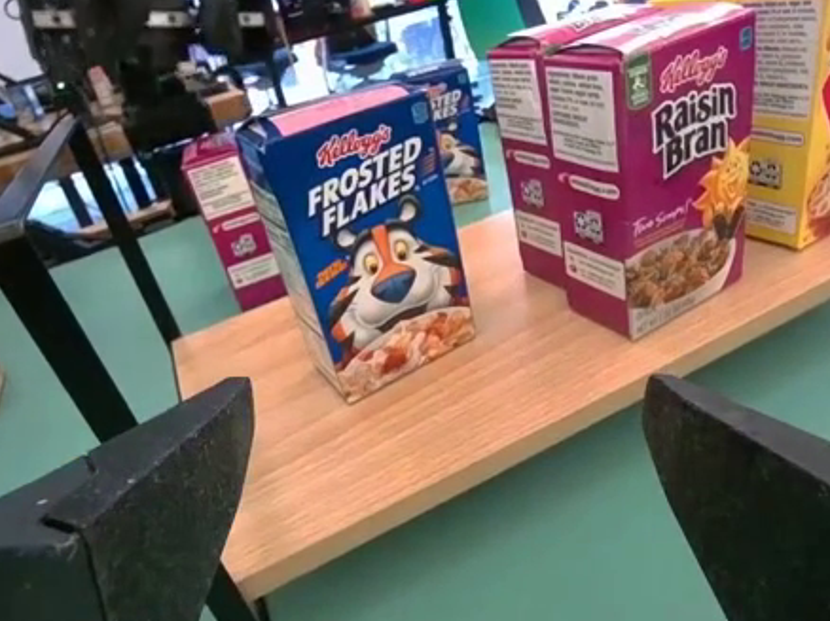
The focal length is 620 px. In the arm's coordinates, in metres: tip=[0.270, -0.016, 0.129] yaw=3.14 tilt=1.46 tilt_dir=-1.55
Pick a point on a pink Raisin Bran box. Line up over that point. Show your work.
Pink Raisin Bran box: pixel (650, 82)
Where the gripper would land: below the image
Offset right in the image ≈ 0.083 m
Offset up in the image ≈ 0.141 m
Image right, in the arm's axes = (cos(yaw), sin(yaw)) = (cos(3.14), sin(3.14)) = (-1.000, 0.002)
Image up, in the arm's axes = (-sin(yaw), cos(yaw)) = (-0.002, -1.000)
Move = offset right × image right + offset up × image up = 0.083 × (-1.000, 0.002) + 0.141 × (-0.002, -1.000) = (-0.083, -0.141) m
New position = tip + move = (0.270, -0.016) + (-0.083, -0.141) = (0.187, -0.157) m
Length of the move = √((-0.083)² + (-0.141)²) = 0.164 m
Lined up to begin with (within 0.02 m)? 0.164 ≥ 0.02, so no
